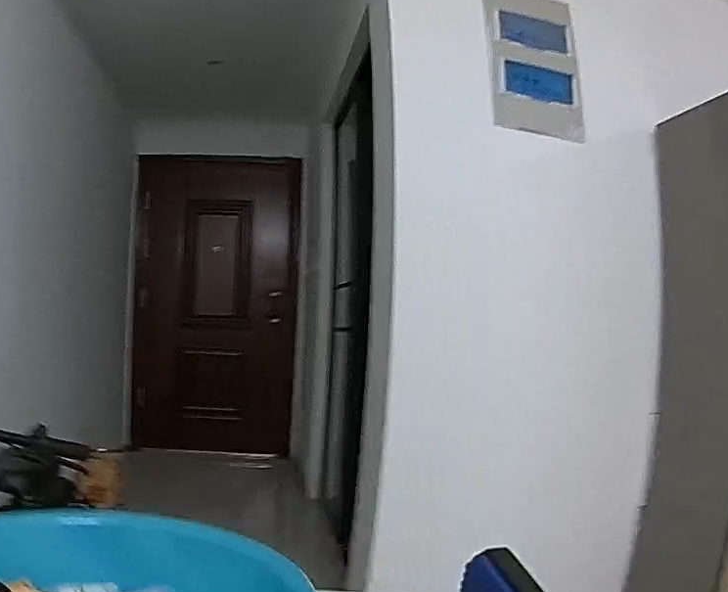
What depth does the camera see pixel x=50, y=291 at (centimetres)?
Estimated at 233 cm.

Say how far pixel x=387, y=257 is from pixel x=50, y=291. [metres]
Approximately 1.51 m.

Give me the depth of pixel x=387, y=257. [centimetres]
Its depth is about 176 cm.

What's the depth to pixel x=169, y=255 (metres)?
Estimated at 4.17 m.

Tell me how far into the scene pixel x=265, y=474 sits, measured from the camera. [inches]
I'd say 150 in.

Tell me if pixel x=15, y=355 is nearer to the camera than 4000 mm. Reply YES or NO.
YES

